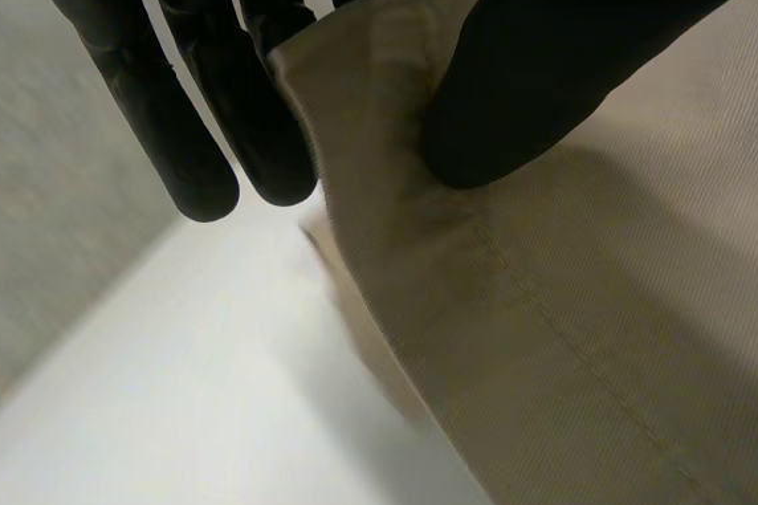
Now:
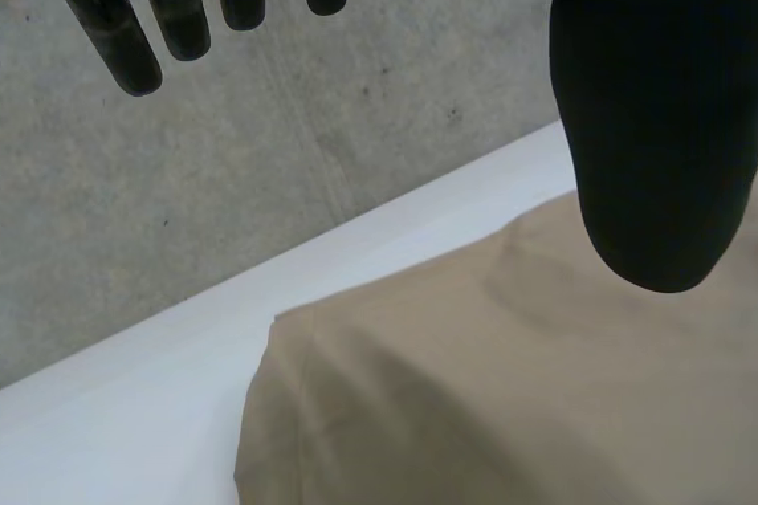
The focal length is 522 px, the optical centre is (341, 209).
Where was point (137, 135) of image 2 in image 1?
[201, 222]
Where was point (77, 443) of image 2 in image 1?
out of view
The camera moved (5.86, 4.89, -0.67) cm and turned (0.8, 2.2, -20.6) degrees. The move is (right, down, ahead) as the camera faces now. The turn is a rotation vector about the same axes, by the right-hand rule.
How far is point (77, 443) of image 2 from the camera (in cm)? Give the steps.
Match in image 1: out of view, so can't triangulate
Estimated depth ≈ 44.5 cm
